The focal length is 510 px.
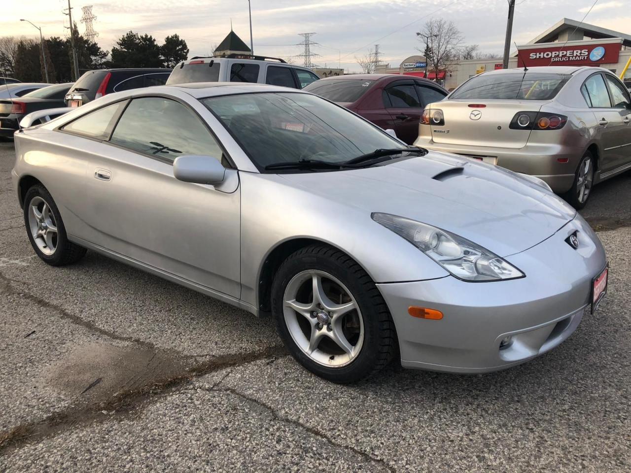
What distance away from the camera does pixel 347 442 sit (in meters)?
2.09

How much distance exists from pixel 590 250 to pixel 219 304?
2264mm

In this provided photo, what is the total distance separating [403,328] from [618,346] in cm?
143

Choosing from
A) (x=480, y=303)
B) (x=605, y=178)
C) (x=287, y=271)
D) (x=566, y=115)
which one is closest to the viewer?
(x=480, y=303)

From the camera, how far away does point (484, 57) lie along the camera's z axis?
238ft

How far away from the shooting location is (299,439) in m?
2.12

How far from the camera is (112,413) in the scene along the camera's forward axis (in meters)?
2.30

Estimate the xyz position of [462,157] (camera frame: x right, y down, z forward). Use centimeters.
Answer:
(104, -56, 361)

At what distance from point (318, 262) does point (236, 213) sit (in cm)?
57

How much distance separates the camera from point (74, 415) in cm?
228

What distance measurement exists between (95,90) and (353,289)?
359 inches

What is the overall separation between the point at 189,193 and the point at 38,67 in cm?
7380

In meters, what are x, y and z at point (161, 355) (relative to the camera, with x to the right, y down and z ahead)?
(-0.85, 0.66, 2.80)

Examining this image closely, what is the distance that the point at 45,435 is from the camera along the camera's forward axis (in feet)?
7.07

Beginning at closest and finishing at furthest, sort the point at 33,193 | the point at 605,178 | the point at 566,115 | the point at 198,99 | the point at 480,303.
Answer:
1. the point at 480,303
2. the point at 198,99
3. the point at 33,193
4. the point at 566,115
5. the point at 605,178

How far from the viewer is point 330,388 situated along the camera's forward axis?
8.13 ft

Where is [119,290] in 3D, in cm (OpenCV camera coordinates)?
(-143, 40, 370)

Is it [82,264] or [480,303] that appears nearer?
[480,303]

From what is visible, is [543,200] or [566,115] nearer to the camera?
[543,200]

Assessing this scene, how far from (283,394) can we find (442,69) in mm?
60916

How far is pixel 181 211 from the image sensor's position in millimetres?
2891

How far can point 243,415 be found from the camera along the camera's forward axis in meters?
2.27
